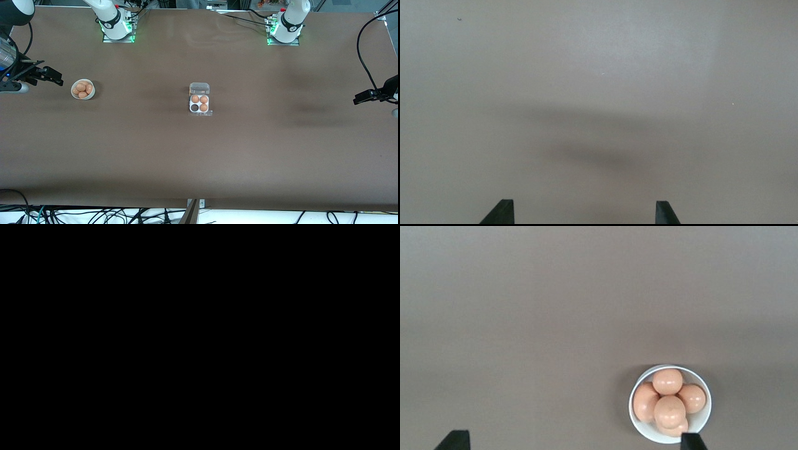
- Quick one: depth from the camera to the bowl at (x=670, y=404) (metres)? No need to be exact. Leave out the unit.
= 0.49
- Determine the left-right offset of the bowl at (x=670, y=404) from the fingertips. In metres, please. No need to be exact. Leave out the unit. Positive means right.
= 0.11
